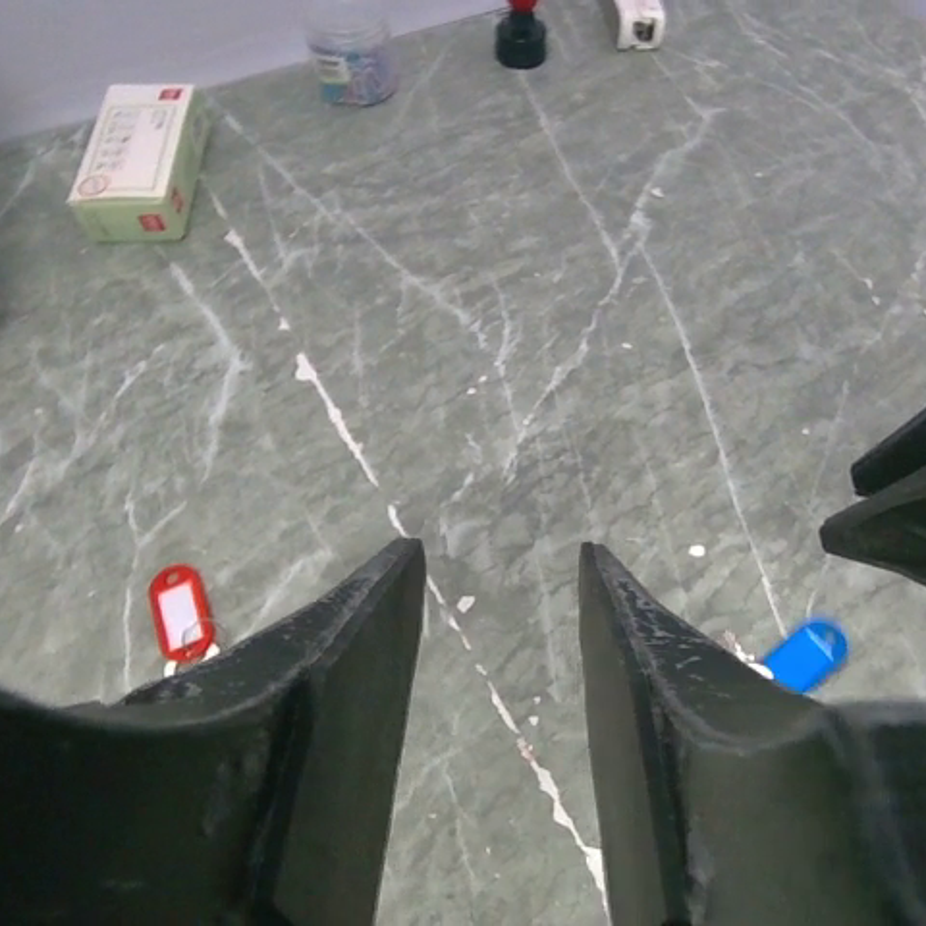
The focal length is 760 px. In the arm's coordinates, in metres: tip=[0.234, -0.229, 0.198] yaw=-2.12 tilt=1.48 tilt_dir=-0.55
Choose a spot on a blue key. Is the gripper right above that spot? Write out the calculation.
Blue key: at (813, 651)
Where the gripper would land: (508, 779)
Gap right in the picture: about 0.132 m
Gap up in the picture: about 0.055 m
Picture right, in the arm's axes = (cos(yaw), sin(yaw)) = (cos(-2.12), sin(-2.12)) = (-0.522, -0.853)
Picture up, in the arm's axes = (-sin(yaw), cos(yaw)) = (0.853, -0.522)
Move = gap right * picture right + gap up * picture up = 0.132 * (-0.522, -0.853) + 0.055 * (0.853, -0.522) = (-0.022, -0.141) m
New position = tip + move = (0.234, -0.229) + (-0.022, -0.141) = (0.212, -0.370) m
Length of the move = sqrt((-0.022)^2 + (-0.141)^2) = 0.143 m
Lined up (within 0.02 m)? 0.143 >= 0.02, so no
